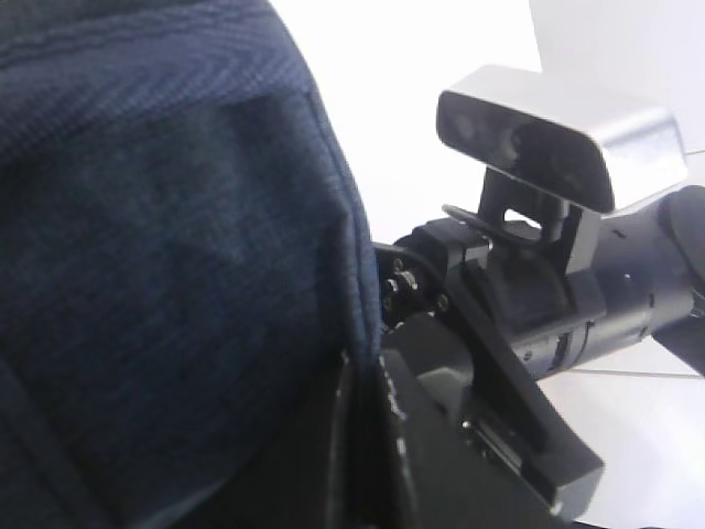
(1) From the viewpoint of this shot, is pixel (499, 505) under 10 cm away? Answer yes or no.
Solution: yes
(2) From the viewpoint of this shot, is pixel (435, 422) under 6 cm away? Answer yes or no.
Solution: no
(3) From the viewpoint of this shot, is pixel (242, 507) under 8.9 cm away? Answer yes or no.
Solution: yes
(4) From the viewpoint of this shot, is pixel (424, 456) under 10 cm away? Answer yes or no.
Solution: yes
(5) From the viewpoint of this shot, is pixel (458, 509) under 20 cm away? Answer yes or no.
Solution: yes
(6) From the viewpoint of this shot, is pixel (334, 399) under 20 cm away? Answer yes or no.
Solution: yes
